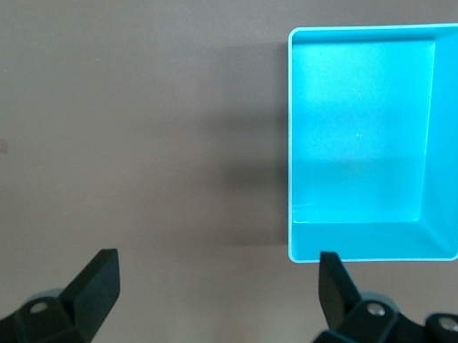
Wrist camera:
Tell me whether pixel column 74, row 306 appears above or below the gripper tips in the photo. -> In the photo, pixel column 74, row 306 is below the gripper tips.
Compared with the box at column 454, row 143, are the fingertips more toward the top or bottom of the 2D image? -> The fingertips are closer to the bottom edge than the box at column 454, row 143.
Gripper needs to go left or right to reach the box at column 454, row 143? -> Easy: right.
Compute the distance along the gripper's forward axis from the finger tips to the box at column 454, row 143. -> 305 millimeters in the pointing direction.
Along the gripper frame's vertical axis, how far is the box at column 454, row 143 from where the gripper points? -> Just 15 millimeters up.
